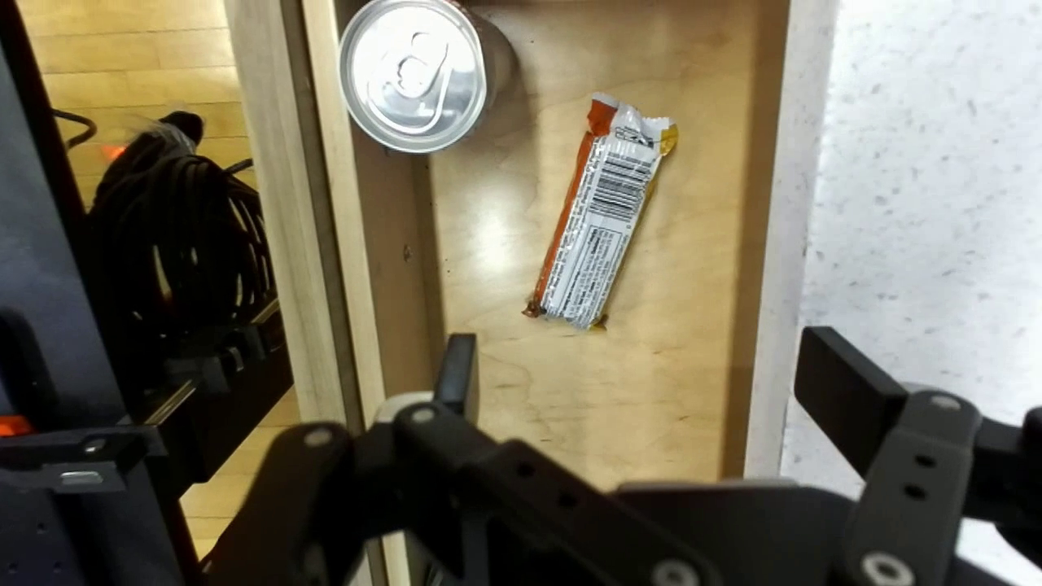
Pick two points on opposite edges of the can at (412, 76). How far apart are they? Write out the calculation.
Actual size ≈ 5.3 cm
Edges: (340, 76), (486, 76)
Size in pixels = 486 - 340 = 146 px
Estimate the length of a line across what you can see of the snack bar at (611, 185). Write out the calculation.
Actual size ≈ 11.6 cm
Edges: (568, 322), (636, 110)
Size in pixels = √((636 - 568)² + (322 - 110)²) = 223 px
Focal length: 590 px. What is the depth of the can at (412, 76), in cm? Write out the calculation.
Depth = focal length × actual size / size in pixels = 590 × 5.3 / 146 = 21.4 cm
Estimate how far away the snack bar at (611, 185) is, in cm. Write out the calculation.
Depth = focal length × actual size / size in pixels = 590 × 11.6 / 223 = 30.7 cm
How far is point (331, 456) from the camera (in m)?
0.10
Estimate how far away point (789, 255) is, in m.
0.19
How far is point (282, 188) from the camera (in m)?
0.23
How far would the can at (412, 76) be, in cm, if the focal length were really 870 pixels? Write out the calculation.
Depth = focal length × actual size / size in pixels = 870 × 5.3 / 146 = 31.6 cm
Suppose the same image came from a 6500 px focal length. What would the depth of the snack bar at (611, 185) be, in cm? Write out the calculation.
Depth = focal length × actual size / size in pixels = 6500 × 11.6 / 223 = 338.1 cm
